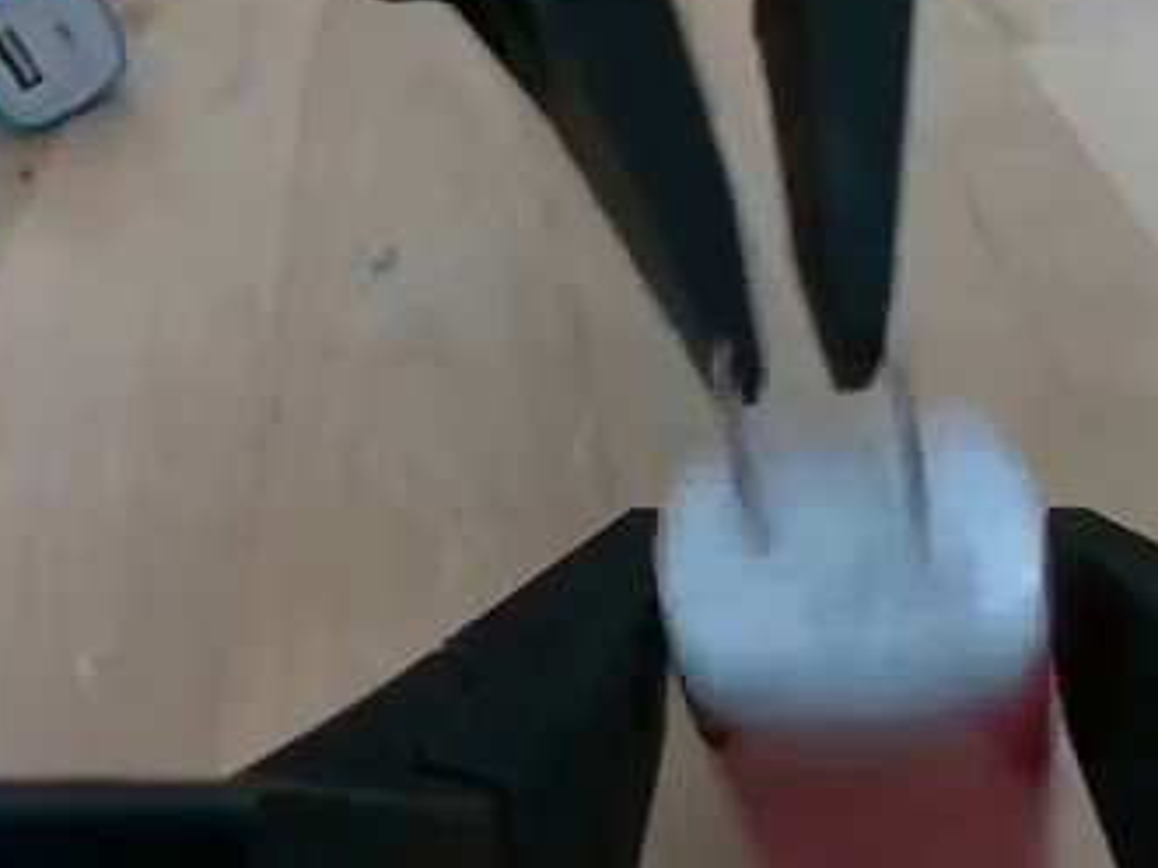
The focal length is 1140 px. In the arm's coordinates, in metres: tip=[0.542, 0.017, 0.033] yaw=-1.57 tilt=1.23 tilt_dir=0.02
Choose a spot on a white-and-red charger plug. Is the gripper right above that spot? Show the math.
White-and-red charger plug: pixel (855, 642)
Going straight down, the gripper lands at: (856, 552)
Offset right in the image ~ -0.001 m
Offset up in the image ~ -0.021 m
Image right, in the arm's axes = (cos(yaw), sin(yaw)) = (cos(-1.57), sin(-1.57)) = (0.001, -1.000)
Image up, in the arm's axes = (-sin(yaw), cos(yaw)) = (1.000, 0.001)
Move = offset right * image right + offset up * image up = -0.001 * (0.001, -1.000) + (-0.021) * (1.000, 0.001) = (-0.021, 0.001) m
New position = tip + move = (0.542, 0.017) + (-0.021, 0.001) = (0.521, 0.018) m
Length of the move = sqrt((-0.021)**2 + 0.001**2) = 0.021 m
Lined up (within 0.02 m)? 0.021 >= 0.02, so no
